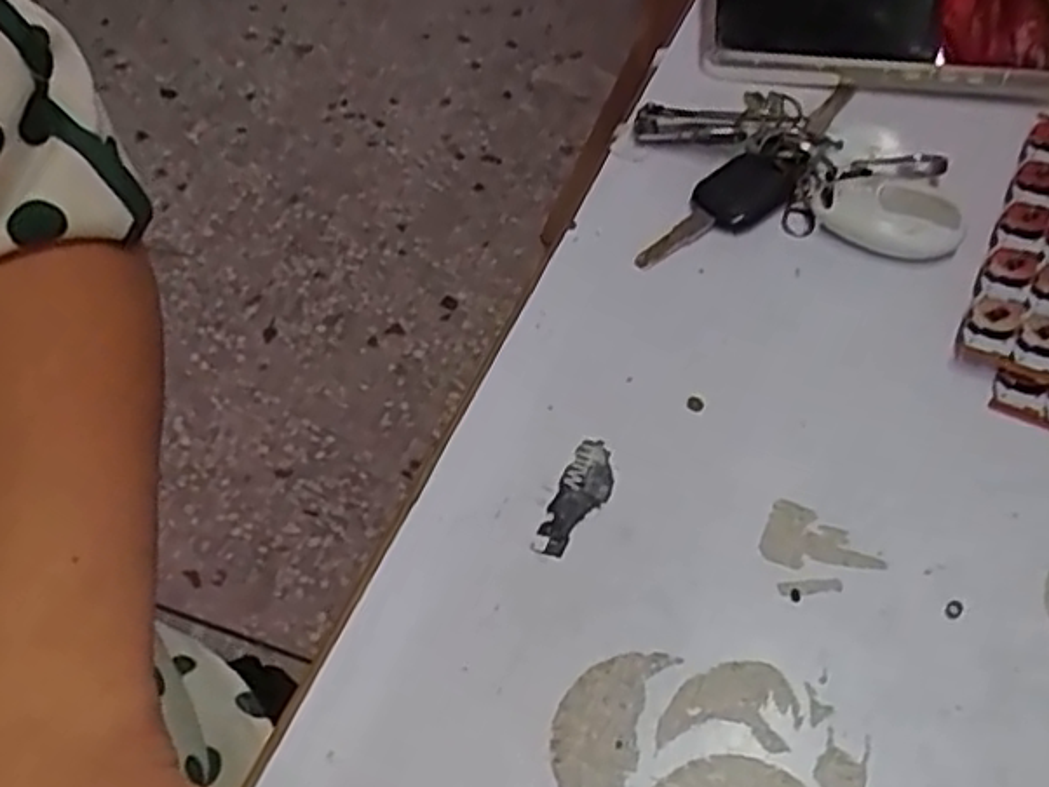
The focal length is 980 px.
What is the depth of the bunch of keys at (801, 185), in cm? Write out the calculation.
Edges: (640, 252), (959, 242)
Real size ≈ 13.1 cm
Apparent size = √((959 − 640)² + (252 − 242)²) = 319 px
Distance = focal length × real size ÷ apparent size = 980 × 13.1 ÷ 319 = 40.2 cm
